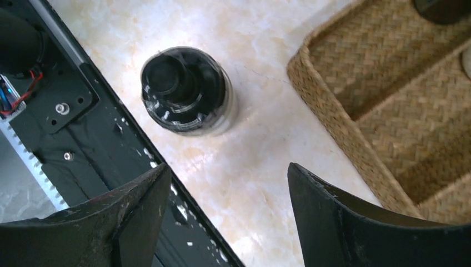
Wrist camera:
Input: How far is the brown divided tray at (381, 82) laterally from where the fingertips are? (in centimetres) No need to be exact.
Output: 16 cm to the right
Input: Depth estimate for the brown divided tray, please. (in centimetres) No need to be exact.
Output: Around 25 cm
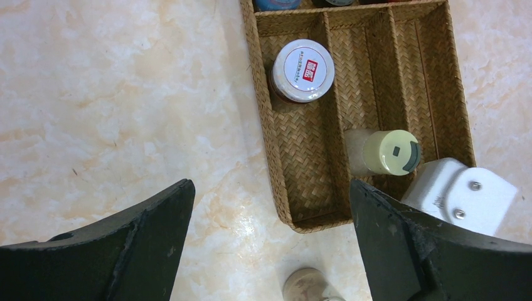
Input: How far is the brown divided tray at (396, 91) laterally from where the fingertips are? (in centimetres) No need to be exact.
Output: 16 cm to the right
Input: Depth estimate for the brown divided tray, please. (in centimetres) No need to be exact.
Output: Around 34 cm
